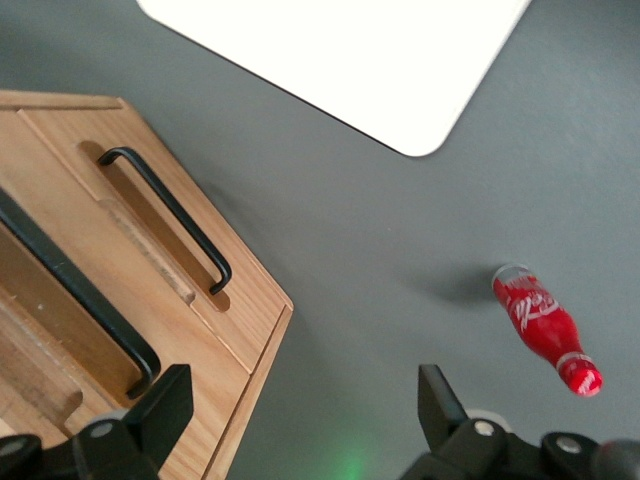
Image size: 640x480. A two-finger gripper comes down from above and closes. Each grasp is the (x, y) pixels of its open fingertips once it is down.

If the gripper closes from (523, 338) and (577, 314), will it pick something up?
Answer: No

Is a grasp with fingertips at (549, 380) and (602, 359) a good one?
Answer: Yes

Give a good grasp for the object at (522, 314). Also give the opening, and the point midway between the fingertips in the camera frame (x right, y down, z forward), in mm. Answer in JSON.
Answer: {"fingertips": [[529, 358], [614, 357]], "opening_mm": 71, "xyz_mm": [221, 105, 342]}

